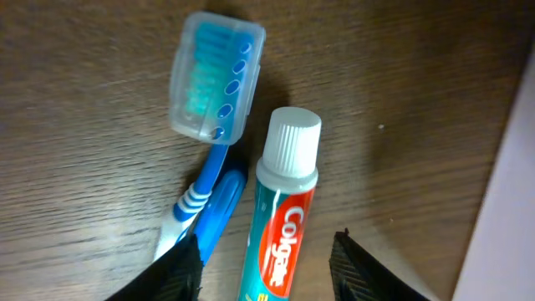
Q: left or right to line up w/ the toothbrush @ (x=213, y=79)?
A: left
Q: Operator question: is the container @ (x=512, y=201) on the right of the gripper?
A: yep
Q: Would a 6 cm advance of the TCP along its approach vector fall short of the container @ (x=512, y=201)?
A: nope
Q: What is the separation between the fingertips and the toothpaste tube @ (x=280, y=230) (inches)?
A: 0.3 in
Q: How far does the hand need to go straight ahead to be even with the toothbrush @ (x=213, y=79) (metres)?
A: 0.008 m
